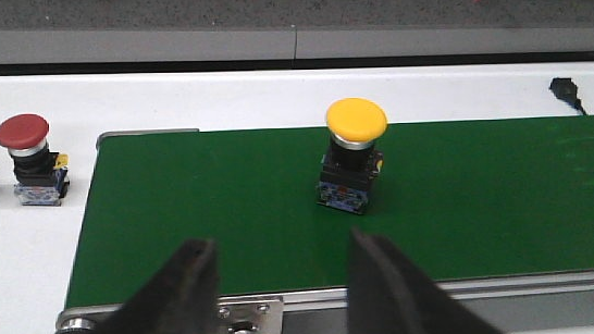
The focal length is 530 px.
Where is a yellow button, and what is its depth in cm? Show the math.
Position in the image: (356, 118)
Endpoints: (326, 120), (386, 120)
Apparent span = 386 - 326 = 60 px
True span ~ 3.7 cm
Depth = focal length * true span / apparent span = 530 * 3.7 / 60 = 32.7 cm
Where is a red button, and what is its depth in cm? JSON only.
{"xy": [22, 131], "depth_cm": 41.2}
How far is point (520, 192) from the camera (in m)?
0.387
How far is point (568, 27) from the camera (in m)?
0.609
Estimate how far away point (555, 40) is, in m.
0.623
